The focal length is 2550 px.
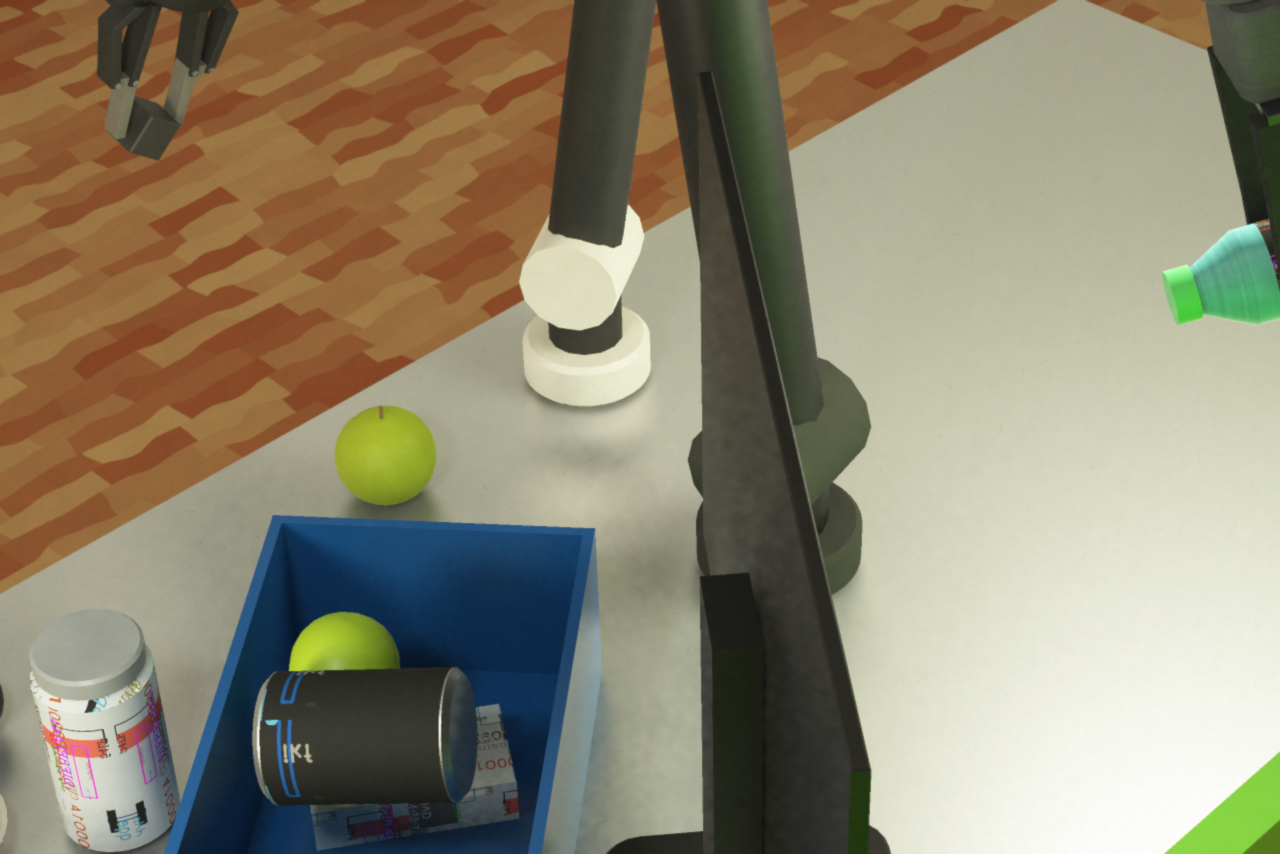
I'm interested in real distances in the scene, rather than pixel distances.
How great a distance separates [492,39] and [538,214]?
0.473m

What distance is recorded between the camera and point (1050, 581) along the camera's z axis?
1.689 meters

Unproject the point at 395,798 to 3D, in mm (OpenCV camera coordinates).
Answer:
(-133, 202, 1390)

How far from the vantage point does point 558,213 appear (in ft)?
5.836

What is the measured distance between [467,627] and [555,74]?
2.107 m

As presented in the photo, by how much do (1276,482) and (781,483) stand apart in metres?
0.750

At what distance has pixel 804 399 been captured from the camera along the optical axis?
5.279ft

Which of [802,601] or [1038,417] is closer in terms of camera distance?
[802,601]

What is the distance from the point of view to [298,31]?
12.260ft

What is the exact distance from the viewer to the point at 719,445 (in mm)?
1410

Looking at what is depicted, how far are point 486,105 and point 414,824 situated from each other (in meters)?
2.157

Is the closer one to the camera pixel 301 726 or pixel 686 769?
pixel 301 726

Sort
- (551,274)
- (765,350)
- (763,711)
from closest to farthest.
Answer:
(765,350), (763,711), (551,274)

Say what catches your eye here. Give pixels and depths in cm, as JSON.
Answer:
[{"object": "can", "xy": [365, 736], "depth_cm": 137.5}, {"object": "block", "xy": [148, 129], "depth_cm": 183.4}]

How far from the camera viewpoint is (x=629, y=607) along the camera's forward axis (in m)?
1.679

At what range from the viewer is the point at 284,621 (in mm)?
1586

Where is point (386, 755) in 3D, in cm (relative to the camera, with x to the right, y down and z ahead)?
(-13.6, 17.7, 137.3)

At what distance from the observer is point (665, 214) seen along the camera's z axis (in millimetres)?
3327
